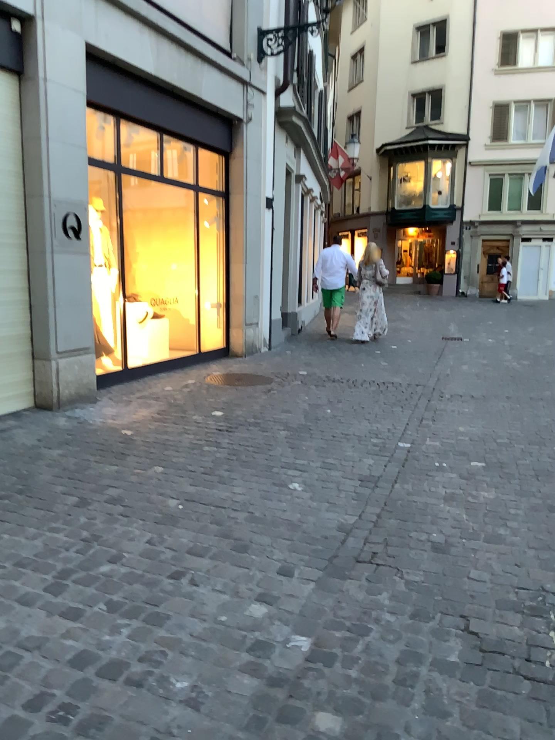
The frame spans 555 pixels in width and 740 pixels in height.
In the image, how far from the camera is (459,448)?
4.45 m

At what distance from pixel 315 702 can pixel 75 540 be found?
149cm

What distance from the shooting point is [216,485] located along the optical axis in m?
3.70

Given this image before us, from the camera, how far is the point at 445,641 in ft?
7.15

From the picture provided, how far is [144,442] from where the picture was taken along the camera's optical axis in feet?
14.6

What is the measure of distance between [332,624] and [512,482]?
1.92 meters

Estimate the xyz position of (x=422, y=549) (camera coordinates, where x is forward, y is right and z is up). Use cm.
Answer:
(289, 69, -88)

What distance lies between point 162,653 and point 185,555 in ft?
2.33

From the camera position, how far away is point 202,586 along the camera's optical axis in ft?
8.36

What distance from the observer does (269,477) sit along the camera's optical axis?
3.88m

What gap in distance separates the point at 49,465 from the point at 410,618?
2532 millimetres

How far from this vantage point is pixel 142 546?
2.88 m

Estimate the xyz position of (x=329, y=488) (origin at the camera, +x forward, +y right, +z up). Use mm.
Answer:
(3709, 322, -765)

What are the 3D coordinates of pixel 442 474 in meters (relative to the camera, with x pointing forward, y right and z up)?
(3.93, 1.06, -0.72)

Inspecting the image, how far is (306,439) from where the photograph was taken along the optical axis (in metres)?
4.68

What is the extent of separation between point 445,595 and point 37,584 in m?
1.66

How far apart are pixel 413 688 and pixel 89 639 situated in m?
1.12

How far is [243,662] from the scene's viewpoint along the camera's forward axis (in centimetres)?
209
